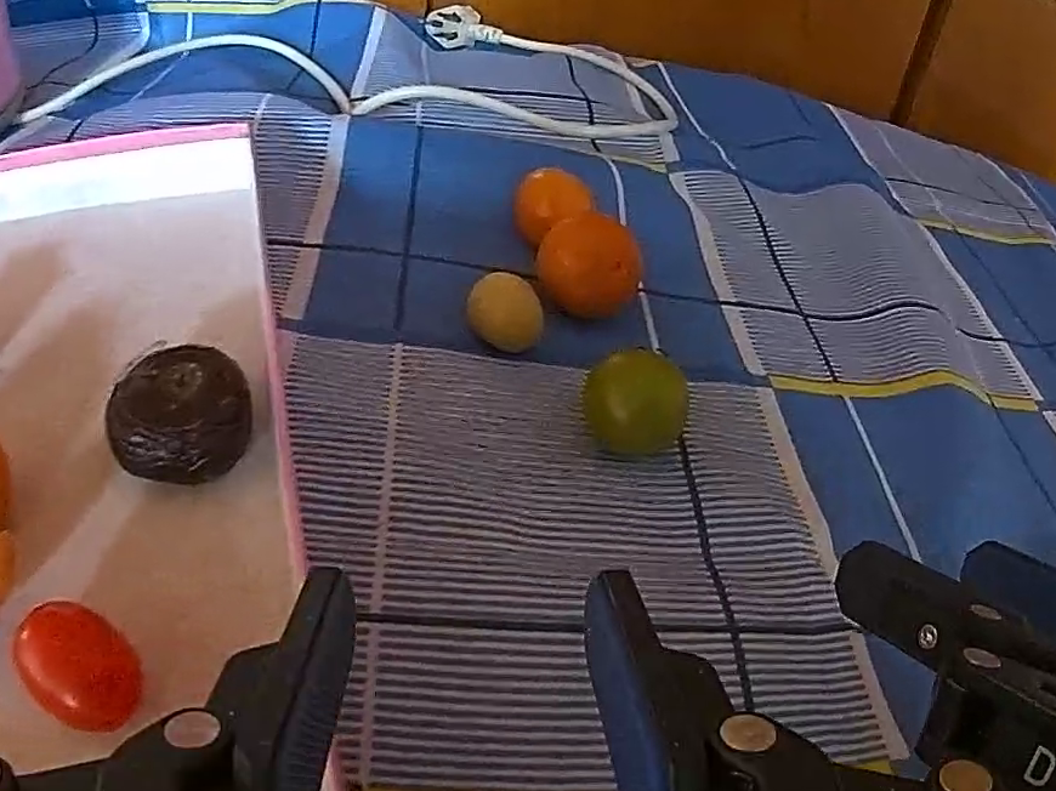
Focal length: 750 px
Where would you grab the red tomato at (77, 664), its right or left side, to pull it in toward the middle of the image?
Right
Suppose a sound pulse were emitted from the camera. Which would it hit sooner, the small yellow fruit at (505, 312) or the red tomato at (77, 664)?
The red tomato
Tap the red tomato at (77, 664) on its right side, camera view. Does the red tomato at (77, 664) end up closer or farther, relative to the green fruit at (635, 403)?
Farther
Does the small yellow fruit at (505, 312) fall short of being as far from the camera as the red tomato at (77, 664)?
No
If a vertical line is drawn on the image halfway between the green fruit at (635, 403) and the dark round fruit at (180, 411), is the green fruit at (635, 403) to its left or right?
Right
If this photo were printed and then turned round through a half circle, which side would the dark round fruit at (180, 411) be on, right or left?
Right
